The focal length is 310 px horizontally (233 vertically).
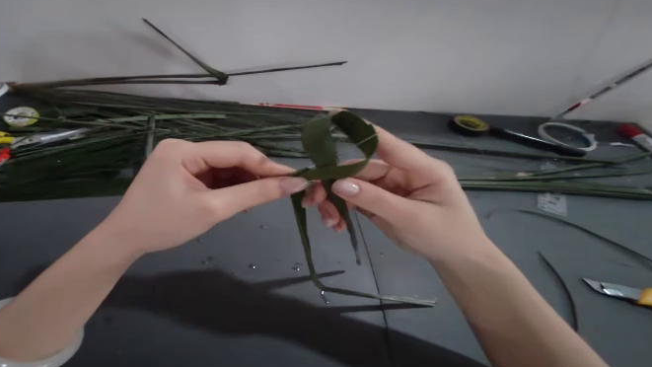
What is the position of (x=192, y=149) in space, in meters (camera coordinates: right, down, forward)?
(-0.069, -0.024, 0.153)

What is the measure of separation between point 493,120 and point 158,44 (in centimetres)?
61.4

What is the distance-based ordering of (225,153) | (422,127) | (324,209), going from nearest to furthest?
(225,153)
(324,209)
(422,127)

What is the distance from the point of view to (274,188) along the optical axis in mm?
165

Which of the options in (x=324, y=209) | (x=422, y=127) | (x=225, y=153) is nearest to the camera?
(x=225, y=153)

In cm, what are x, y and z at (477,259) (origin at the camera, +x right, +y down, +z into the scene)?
(8.1, 5.7, 20.9)

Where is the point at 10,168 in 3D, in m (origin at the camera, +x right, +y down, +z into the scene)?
(-0.399, -0.027, 0.307)

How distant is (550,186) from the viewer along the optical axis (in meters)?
0.58

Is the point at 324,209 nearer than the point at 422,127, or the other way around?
the point at 324,209

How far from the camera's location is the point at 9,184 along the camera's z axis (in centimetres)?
30.2

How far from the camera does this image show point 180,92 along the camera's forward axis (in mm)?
490

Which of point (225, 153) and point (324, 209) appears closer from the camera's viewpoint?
point (225, 153)

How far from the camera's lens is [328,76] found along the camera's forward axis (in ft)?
1.79

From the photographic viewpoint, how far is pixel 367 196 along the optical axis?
0.596ft

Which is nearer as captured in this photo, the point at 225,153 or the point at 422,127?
the point at 225,153

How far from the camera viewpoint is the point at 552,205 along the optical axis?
55.6cm

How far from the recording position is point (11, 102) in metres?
0.41

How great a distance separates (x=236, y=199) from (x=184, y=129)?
34.6 centimetres

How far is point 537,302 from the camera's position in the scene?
0.24 metres

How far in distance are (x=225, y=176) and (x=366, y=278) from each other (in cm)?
25.0

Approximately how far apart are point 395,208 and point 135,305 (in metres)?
0.27

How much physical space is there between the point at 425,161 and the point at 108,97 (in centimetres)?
50.3

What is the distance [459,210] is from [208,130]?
0.37m
